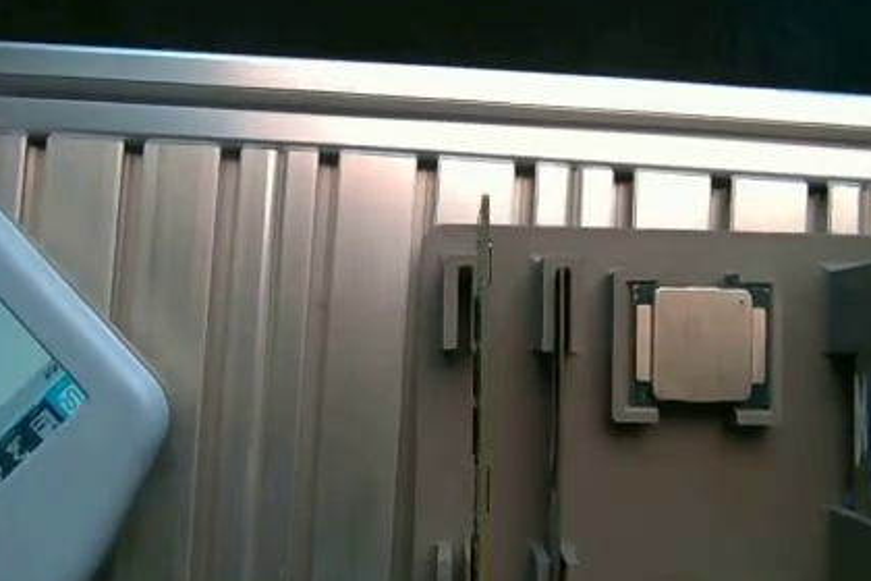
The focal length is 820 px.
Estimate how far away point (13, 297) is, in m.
0.286
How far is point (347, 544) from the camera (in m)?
0.322
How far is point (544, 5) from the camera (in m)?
1.194
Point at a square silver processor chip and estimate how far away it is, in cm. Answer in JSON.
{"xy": [704, 326], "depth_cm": 30.6}
